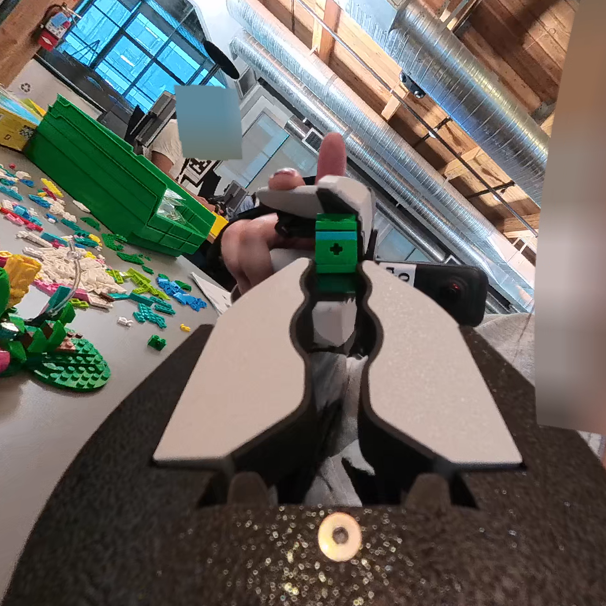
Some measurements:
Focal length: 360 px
Can you tell how far the spot at 103,146 is from the camera? Reply in plain English.
Answer: The spot at 103,146 lies at roughly 65.6 centimetres from the camera.
Which sits further from the lens, the spot at 339,312 or the spot at 188,442? Reply in plain English.
Answer: Between the spot at 188,442 and the spot at 339,312, the greater distance from the camera belongs to the spot at 339,312.
Range to the spot at 437,13? Reply in plain English.
Answer: The camera sees the spot at 437,13 at a depth of 300.5 centimetres.
which of the spot at 199,412 and the spot at 337,575 does the camera see from farther away
Reply in plain English.
Answer: When the spot at 199,412 and the spot at 337,575 are compared by camera distance, the farther is the spot at 199,412.
Tell me the distance from the camera to the spot at 409,413. Reply in plain English.
Answer: The distance between the lens and the spot at 409,413 is 7.0 centimetres.
How far is the spot at 339,312 to the spot at 337,575? Reply in plain English.
Answer: distance from the spot at 339,312 to the spot at 337,575 is roughly 10.7 centimetres
Roughly how far is the spot at 188,442 from the spot at 103,146 in the actual scene? Reply in plain English.
Answer: In the real scene, the spot at 188,442 and the spot at 103,146 are separated by 73.8 centimetres, point to point.
